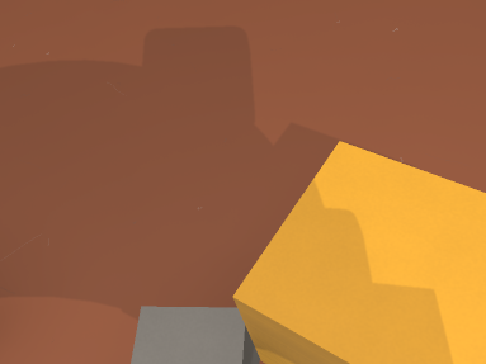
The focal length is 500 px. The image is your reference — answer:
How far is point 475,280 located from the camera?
0.106m

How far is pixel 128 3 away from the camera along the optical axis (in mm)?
283

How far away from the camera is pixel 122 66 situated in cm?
25.2

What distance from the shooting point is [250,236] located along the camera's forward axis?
7.14 inches

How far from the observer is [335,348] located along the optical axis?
0.335 feet

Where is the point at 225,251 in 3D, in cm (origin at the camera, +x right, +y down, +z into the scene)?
(-0.6, 2.6, 17.9)

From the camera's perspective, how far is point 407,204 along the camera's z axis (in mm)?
120

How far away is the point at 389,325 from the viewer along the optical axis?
10.3 centimetres

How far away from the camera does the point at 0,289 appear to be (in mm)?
185

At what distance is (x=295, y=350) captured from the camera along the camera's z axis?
0.118 meters
